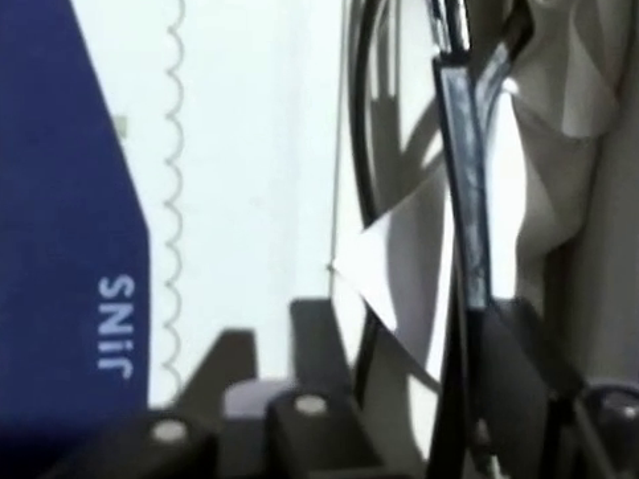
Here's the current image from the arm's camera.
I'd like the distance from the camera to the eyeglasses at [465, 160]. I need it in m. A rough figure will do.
0.19m.
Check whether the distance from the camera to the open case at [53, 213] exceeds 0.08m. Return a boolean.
True
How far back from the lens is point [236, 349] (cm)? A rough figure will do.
20cm.
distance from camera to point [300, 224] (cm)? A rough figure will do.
20cm.
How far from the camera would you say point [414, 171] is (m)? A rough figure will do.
0.21m.
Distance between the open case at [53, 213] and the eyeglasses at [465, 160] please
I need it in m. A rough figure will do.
0.08m.
